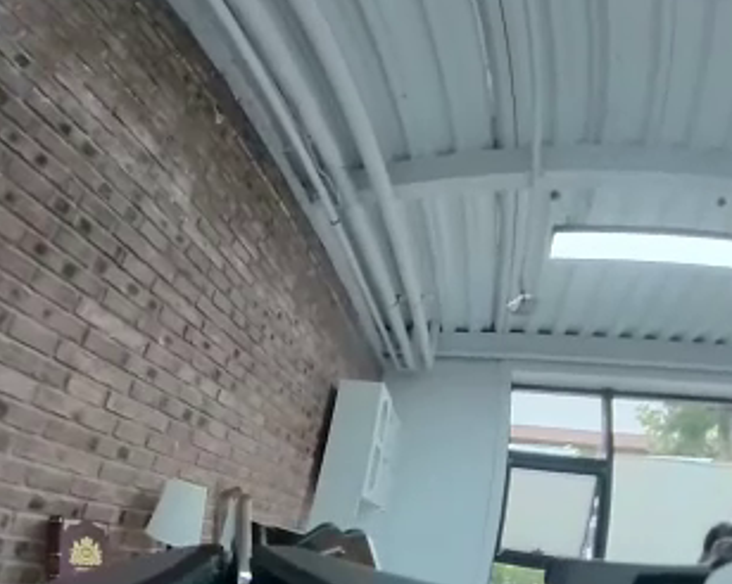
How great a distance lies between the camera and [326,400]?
2057 mm

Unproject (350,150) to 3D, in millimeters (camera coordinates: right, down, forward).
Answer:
(-54, -747, 1939)

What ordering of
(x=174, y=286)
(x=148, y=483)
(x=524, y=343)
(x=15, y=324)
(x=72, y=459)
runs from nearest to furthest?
(x=15, y=324), (x=72, y=459), (x=148, y=483), (x=174, y=286), (x=524, y=343)

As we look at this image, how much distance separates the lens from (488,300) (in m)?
3.023

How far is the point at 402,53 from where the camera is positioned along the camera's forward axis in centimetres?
157.1

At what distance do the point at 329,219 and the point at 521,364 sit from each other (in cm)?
228.4

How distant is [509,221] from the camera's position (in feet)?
7.618

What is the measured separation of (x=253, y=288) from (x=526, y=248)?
1.661 meters

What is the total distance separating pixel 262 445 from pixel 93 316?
3.106ft

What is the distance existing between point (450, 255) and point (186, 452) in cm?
215.8

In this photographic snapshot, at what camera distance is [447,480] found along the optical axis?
2.743 meters

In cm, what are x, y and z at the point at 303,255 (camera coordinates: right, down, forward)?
(-31.1, -19.2, 184.5)

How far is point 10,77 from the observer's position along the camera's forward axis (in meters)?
0.492

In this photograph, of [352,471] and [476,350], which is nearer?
[352,471]

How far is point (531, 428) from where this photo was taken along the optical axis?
3171 millimetres

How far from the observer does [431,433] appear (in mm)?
2980

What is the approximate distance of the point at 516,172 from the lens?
1.789 m

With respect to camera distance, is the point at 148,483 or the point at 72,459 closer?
the point at 72,459

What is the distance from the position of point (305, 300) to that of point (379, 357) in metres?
1.643

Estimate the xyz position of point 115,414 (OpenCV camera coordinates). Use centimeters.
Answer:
(-60.6, 29.5, 69.5)

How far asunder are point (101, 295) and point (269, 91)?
1012mm

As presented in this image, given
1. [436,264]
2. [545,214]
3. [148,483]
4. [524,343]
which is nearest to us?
[148,483]

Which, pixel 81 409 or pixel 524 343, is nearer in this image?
pixel 81 409
